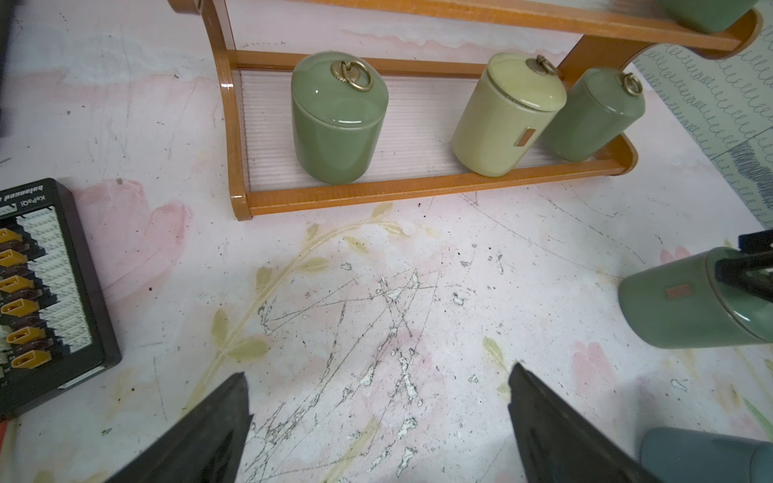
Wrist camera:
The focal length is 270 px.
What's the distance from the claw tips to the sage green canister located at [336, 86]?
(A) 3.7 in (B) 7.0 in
B
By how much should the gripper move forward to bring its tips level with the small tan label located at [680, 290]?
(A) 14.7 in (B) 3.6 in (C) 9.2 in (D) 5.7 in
D
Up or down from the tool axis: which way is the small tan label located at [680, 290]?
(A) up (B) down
B
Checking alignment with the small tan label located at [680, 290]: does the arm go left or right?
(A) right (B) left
A
